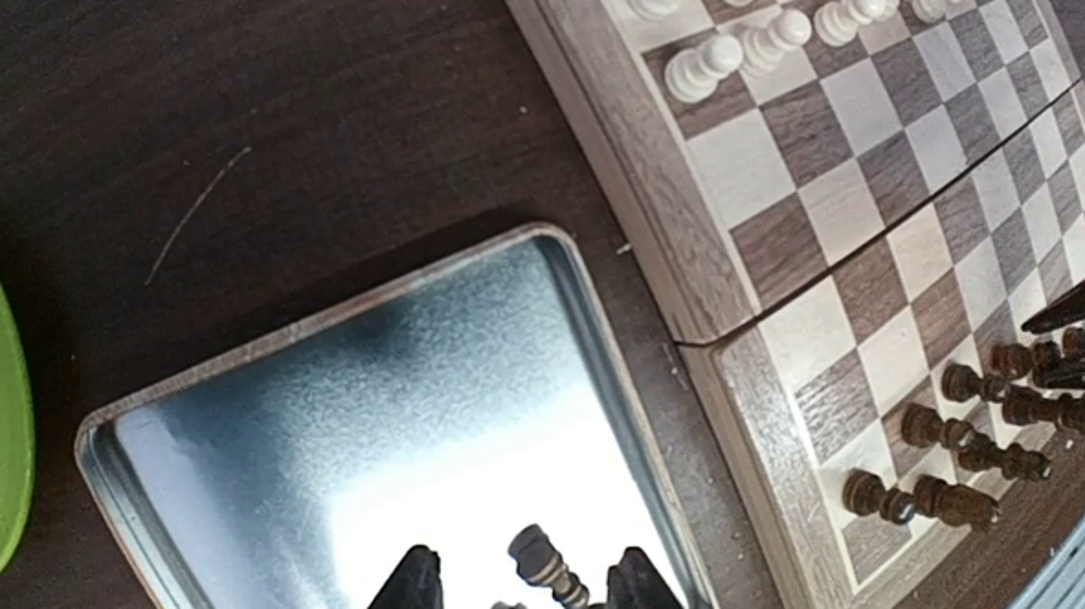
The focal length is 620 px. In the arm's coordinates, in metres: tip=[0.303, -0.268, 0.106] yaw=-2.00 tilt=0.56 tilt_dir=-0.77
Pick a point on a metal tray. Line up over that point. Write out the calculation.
Metal tray: pixel (452, 409)
Going straight down, the gripper lands at: (463, 453)
Gap right in the image ≈ -0.003 m
Gap up in the image ≈ 0.014 m
Image right, in the arm's axes = (cos(yaw), sin(yaw)) = (cos(-2.00), sin(-2.00)) = (-0.416, -0.909)
Image up, in the arm's axes = (-sin(yaw), cos(yaw)) = (0.909, -0.416)
Move = gap right × image right + gap up × image up = -0.003 × (-0.416, -0.909) + 0.014 × (0.909, -0.416) = (0.014, -0.003) m
New position = tip + move = (0.303, -0.268) + (0.014, -0.003) = (0.317, -0.271) m
Distance to move = √(0.014² + (-0.003)²) = 0.014 m
Already lined up (within 0.02 m)? 0.014 < 0.02, so yes
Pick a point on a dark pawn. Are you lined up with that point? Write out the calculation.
Dark pawn: pixel (863, 494)
Going straight down, the gripper lands at: (463, 453)
Gap right in the image ≈ 0.130 m
Gap up in the image ≈ -0.021 m
Image right, in the arm's axes = (cos(yaw), sin(yaw)) = (cos(-2.00), sin(-2.00)) = (-0.416, -0.909)
Image up, in the arm's axes = (-sin(yaw), cos(yaw)) = (0.909, -0.416)
Move = gap right × image right + gap up × image up = 0.130 × (-0.416, -0.909) + (-0.021) × (0.909, -0.416) = (-0.073, -0.109) m
New position = tip + move = (0.303, -0.268) + (-0.073, -0.109) = (0.230, -0.377) m
Distance to move = √((-0.073)² + (-0.109)²) = 0.131 m
Lined up (within 0.02 m)? 0.131 ≥ 0.02, so no
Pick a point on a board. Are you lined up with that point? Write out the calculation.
Board: pixel (856, 217)
Going straight down, the gripper lands at: (463, 453)
Gap right in the image ≈ 0.131 m
Gap up in the image ≈ 0.075 m
Image right, in the arm's axes = (cos(yaw), sin(yaw)) = (cos(-2.00), sin(-2.00)) = (-0.416, -0.909)
Image up, in the arm's axes = (-sin(yaw), cos(yaw)) = (0.909, -0.416)
Move = gap right × image right + gap up × image up = 0.131 × (-0.416, -0.909) + 0.075 × (0.909, -0.416) = (0.014, -0.150) m
New position = tip + move = (0.303, -0.268) + (0.014, -0.150) = (0.317, -0.418) m
Distance to move = √(0.014² + (-0.150)²) = 0.151 m
Lined up (within 0.02 m)? 0.151 ≥ 0.02, so no
